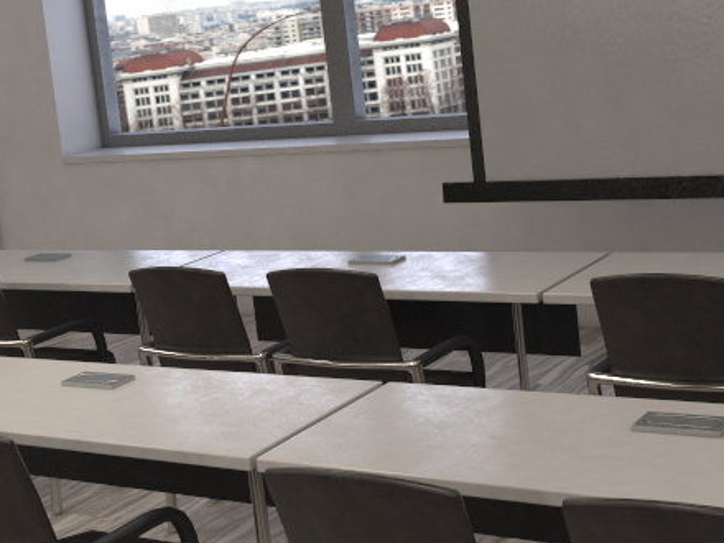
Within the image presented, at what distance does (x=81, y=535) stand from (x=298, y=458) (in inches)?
31.8

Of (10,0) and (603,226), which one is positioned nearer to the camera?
(603,226)

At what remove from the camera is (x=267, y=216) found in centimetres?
790

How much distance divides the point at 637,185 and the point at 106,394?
313cm

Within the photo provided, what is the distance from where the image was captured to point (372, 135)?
780 centimetres

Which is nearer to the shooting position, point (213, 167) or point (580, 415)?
point (580, 415)

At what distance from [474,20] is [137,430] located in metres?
3.50

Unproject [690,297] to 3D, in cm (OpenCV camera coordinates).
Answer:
(79, 6, 370)

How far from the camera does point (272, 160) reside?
308 inches

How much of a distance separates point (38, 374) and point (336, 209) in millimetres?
3862

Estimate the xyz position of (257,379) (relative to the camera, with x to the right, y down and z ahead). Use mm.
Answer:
(-263, 270, 3678)

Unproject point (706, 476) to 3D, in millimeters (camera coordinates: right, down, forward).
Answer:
(610, 363, 2742)

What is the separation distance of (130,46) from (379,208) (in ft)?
6.90

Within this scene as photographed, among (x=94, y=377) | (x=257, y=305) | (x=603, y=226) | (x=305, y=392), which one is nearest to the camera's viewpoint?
(x=305, y=392)

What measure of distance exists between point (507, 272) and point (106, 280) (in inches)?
58.1

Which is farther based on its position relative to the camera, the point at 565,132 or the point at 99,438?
the point at 565,132

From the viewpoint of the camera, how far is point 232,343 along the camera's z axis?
14.9 feet

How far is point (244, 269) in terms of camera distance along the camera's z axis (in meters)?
5.16

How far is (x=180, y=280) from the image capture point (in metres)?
4.48

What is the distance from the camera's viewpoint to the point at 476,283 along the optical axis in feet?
14.9

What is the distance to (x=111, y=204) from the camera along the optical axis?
8.44 metres

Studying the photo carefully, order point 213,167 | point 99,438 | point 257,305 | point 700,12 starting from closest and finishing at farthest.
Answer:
point 99,438 → point 257,305 → point 700,12 → point 213,167

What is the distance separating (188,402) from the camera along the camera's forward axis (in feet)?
11.6
